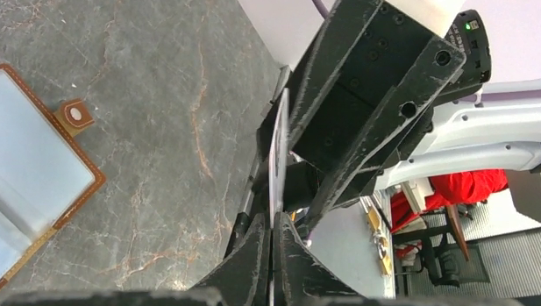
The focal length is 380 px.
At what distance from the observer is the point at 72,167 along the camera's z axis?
0.885 feet

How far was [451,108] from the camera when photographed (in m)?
0.354

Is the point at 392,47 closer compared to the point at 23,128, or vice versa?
the point at 392,47

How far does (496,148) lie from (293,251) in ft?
1.332

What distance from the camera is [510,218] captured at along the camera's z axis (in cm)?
382.9

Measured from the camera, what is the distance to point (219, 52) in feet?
1.733

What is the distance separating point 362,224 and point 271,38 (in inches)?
17.49

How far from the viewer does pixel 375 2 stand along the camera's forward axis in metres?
0.200

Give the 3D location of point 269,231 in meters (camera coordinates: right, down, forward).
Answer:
(0.000, 0.025, 0.119)

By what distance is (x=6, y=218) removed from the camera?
223 mm

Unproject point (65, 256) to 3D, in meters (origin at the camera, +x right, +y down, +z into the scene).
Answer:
(-0.140, 0.071, 0.256)

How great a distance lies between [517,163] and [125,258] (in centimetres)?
42.7

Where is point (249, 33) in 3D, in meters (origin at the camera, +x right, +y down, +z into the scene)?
(-0.035, -0.196, 0.635)

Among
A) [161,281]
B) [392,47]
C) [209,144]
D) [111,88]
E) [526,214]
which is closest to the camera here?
[392,47]

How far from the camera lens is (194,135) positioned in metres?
0.422

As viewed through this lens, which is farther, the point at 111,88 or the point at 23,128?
the point at 111,88

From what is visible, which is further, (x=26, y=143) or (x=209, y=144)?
(x=209, y=144)

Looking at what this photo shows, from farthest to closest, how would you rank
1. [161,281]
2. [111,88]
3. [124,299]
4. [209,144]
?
[209,144]
[111,88]
[161,281]
[124,299]

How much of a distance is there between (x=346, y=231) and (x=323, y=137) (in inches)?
21.83

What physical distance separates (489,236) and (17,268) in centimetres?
443.0

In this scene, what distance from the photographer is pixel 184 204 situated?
0.372 m

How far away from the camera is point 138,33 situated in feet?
1.293

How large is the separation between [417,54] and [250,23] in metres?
0.498
